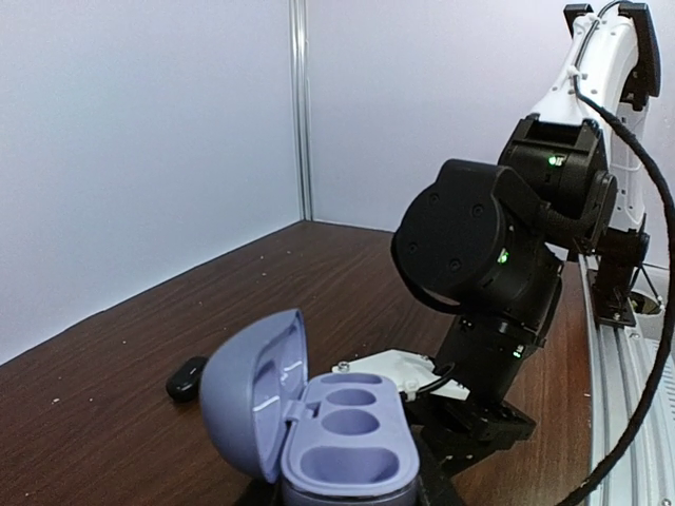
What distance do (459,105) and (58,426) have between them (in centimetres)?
89.2

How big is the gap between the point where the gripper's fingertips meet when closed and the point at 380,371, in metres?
0.100

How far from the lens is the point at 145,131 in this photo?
56.0 centimetres

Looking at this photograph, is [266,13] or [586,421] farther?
[266,13]

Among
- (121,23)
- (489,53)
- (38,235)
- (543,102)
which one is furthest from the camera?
(489,53)

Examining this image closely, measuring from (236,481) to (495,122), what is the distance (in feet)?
2.533

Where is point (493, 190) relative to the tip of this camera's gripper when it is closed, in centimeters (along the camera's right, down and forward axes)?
(6.5, -8.6, 5.5)

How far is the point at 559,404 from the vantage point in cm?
30.4

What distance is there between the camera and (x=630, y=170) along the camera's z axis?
341 mm

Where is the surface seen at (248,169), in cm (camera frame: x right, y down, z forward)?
(-23.6, -22.7, 80.8)

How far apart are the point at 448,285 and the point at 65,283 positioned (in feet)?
2.010

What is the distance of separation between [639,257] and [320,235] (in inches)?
26.05

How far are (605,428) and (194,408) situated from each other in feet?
1.384

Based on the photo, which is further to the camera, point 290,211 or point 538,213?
point 290,211

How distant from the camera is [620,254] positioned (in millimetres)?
427

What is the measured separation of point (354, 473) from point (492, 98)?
30.99 inches

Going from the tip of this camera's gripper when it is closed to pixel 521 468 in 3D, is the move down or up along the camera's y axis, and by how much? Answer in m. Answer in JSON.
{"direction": "down", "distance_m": 0.122}

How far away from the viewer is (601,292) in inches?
18.70

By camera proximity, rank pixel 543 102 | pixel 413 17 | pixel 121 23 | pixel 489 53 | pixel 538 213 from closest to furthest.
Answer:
1. pixel 538 213
2. pixel 543 102
3. pixel 121 23
4. pixel 489 53
5. pixel 413 17

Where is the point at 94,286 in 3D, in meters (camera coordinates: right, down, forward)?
(-0.449, 0.040, 0.521)

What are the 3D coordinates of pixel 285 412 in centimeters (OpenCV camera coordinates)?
(-1.4, 3.4, 7.5)

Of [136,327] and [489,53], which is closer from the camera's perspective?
[136,327]

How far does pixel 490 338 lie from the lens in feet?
0.652

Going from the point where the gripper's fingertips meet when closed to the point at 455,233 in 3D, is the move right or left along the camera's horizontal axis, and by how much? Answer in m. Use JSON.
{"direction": "right", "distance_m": 0.049}

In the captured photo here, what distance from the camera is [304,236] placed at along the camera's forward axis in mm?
837

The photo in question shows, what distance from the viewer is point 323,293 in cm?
56.1

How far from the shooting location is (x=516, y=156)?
21.5 centimetres
